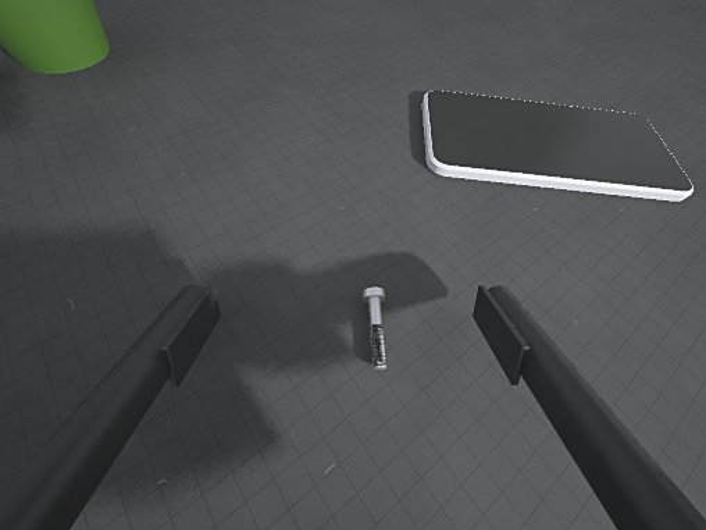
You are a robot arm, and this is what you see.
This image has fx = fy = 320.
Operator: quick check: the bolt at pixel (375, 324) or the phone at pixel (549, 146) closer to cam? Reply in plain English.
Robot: Looking at the bolt at pixel (375, 324) and the phone at pixel (549, 146), what sits nearer the lens is the bolt.
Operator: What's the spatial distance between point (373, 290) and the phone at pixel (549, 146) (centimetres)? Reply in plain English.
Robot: From point (373, 290) to the phone at pixel (549, 146) it is 15.1 cm.
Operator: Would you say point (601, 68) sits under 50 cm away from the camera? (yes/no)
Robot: Yes.
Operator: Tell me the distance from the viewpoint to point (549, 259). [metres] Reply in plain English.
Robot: Point (549, 259) has a depth from the camera of 0.160 m.
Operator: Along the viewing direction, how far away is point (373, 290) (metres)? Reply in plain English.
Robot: Relative to the camera, point (373, 290) sits at a depth of 0.134 m.
